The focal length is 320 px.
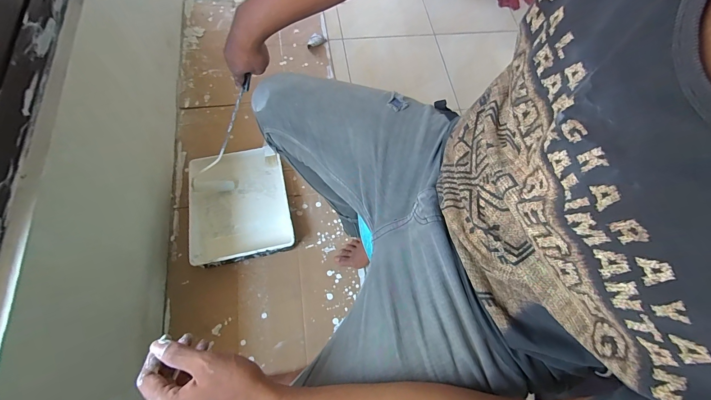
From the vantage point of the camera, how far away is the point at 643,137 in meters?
0.161

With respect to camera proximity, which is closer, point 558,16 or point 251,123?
point 558,16

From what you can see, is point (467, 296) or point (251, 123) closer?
point (467, 296)

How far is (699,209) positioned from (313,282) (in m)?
0.872

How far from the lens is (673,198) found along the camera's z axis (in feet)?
0.505

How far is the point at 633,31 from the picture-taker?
0.163 meters

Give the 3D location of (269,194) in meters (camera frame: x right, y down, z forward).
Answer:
(-0.273, -0.018, 1.023)

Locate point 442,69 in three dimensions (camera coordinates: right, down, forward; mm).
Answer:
(351, -526, 1303)

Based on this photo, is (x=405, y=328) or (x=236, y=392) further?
(x=405, y=328)

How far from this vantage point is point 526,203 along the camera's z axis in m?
0.241

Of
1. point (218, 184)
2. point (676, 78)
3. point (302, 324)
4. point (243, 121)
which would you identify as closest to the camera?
point (676, 78)

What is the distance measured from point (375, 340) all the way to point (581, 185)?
0.908 feet

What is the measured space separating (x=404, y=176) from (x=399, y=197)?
0.109ft

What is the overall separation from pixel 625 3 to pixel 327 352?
0.429 meters

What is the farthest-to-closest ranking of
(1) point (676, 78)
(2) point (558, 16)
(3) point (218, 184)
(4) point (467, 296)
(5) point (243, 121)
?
(5) point (243, 121), (3) point (218, 184), (4) point (467, 296), (2) point (558, 16), (1) point (676, 78)

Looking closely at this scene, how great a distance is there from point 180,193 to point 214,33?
2.277 ft

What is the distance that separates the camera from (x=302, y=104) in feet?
1.858

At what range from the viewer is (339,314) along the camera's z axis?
0.916m

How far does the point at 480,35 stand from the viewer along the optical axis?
1.377 m

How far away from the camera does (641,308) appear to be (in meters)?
0.176

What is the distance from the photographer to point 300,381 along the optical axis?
0.414 metres

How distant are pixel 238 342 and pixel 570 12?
0.946 metres

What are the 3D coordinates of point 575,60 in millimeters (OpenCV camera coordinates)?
(138, -88, 203)
